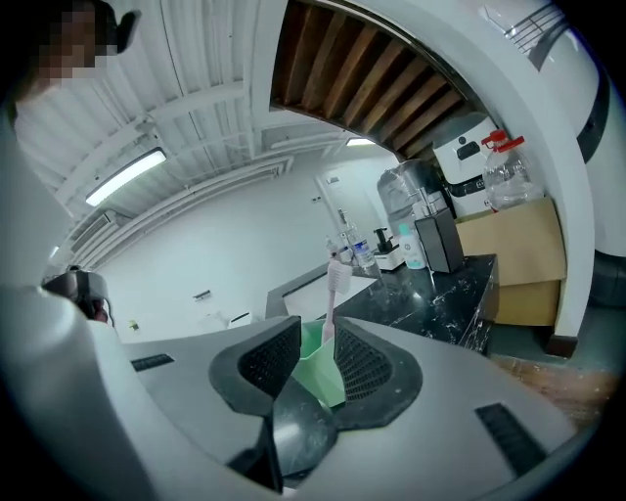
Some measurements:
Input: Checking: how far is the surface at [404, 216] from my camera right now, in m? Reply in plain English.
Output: Measured from the camera, the surface at [404, 216] is 1.30 metres away.
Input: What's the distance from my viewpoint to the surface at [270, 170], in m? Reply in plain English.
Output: Seen from the camera, the surface at [270, 170] lies at a depth of 2.59 metres.
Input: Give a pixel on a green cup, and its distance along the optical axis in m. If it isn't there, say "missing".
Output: [322, 368], 0.13 metres
